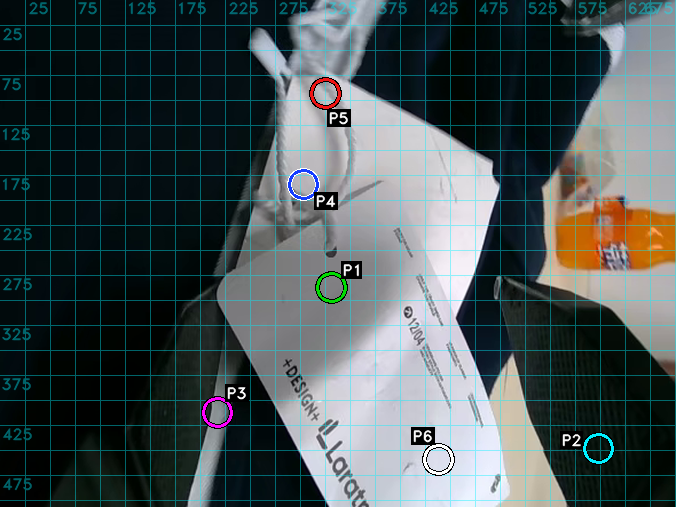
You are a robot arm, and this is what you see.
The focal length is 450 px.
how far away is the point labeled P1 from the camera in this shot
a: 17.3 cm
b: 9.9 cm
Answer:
b
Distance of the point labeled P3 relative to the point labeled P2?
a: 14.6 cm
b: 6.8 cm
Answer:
b
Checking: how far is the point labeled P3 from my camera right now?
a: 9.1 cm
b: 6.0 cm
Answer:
a
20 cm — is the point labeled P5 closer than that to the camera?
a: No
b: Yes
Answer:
b
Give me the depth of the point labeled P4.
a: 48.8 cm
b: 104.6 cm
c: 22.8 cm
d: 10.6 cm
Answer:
d
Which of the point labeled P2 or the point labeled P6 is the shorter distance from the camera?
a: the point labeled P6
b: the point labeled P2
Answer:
b
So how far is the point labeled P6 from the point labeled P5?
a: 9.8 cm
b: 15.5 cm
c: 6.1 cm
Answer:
a
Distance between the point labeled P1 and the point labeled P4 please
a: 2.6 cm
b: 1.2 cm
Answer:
a
